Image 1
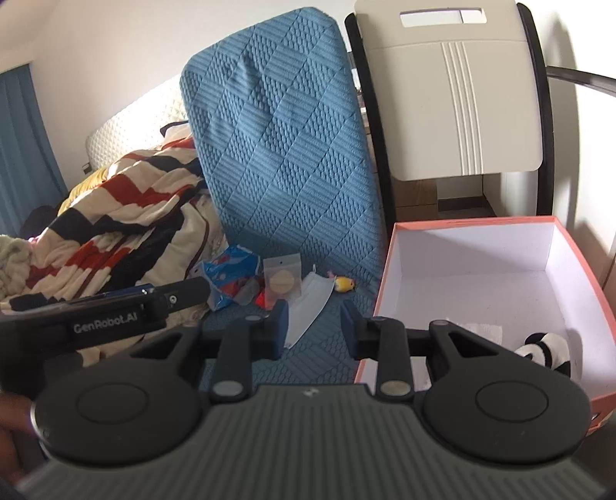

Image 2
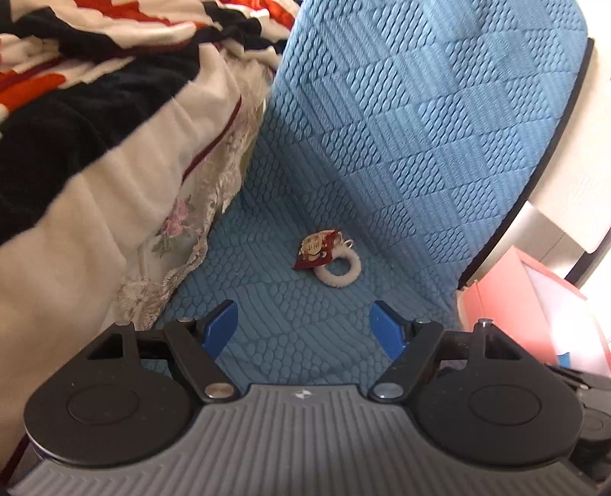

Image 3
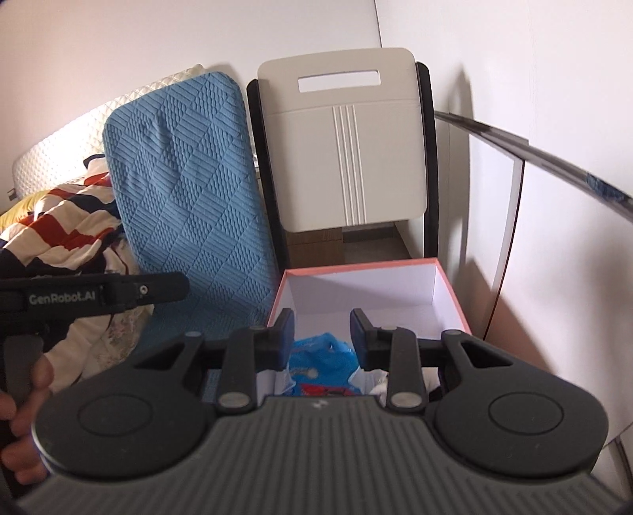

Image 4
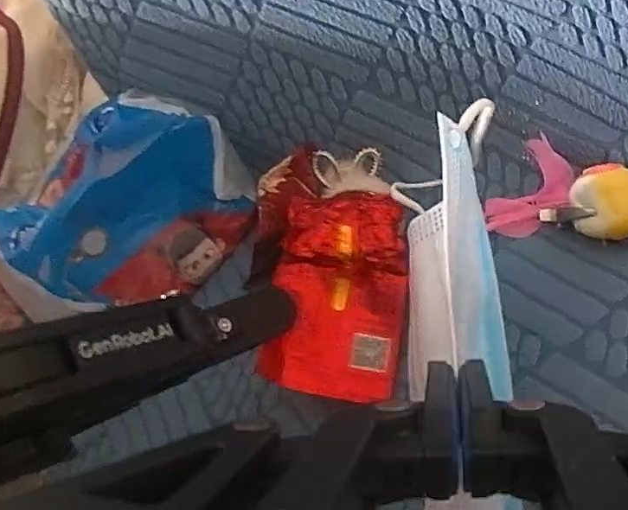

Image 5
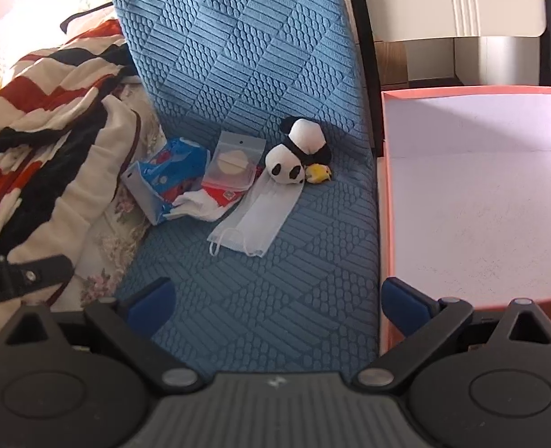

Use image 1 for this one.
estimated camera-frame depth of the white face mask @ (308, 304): 20.1 in
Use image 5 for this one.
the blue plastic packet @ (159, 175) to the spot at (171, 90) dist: 5.8 in
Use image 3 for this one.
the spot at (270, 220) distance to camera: 21.6 in
